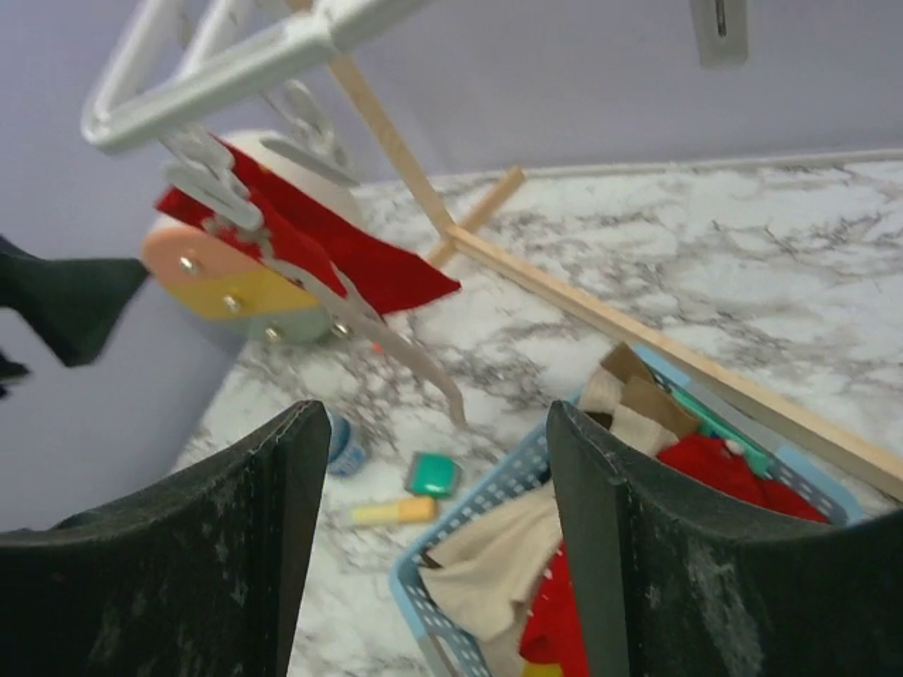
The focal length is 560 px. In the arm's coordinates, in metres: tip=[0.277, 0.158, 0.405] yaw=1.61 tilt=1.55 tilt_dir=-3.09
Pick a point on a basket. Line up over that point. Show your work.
Basket: at (449, 649)
Spot straight below the gripper: (679, 650)
Gap right in the picture ≈ -0.166 m
Gap up in the picture ≈ 0.005 m
Picture right, in the arm's axes = (cos(yaw), sin(yaw)) = (cos(1.61), sin(1.61)) = (-0.039, 0.999)
Picture up, in the arm's axes = (-sin(yaw), cos(yaw)) = (-0.999, -0.039)
Move = gap right · picture right + gap up · picture up = -0.166 · (-0.039, 0.999) + 0.005 · (-0.999, -0.039) = (0.001, -0.166) m
Goal = tip + move = (0.277, 0.158) + (0.001, -0.166) = (0.278, -0.008) m
Length of the move = √(0.001² + (-0.166)²) = 0.166 m
Lined up before moving (within 0.02 m)? 0.166 ≥ 0.02, so no
